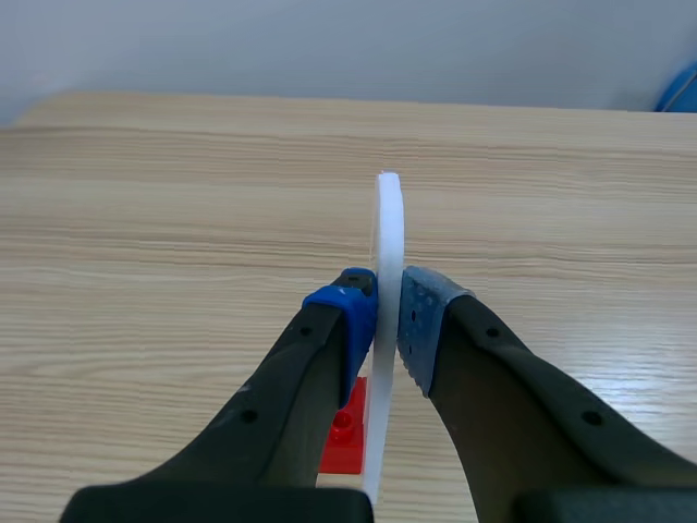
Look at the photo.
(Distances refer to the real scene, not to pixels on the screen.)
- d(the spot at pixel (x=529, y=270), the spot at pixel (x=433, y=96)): 0.617 m
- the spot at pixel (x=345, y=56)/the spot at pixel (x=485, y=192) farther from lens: the spot at pixel (x=345, y=56)
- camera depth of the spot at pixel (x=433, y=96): 0.802 m
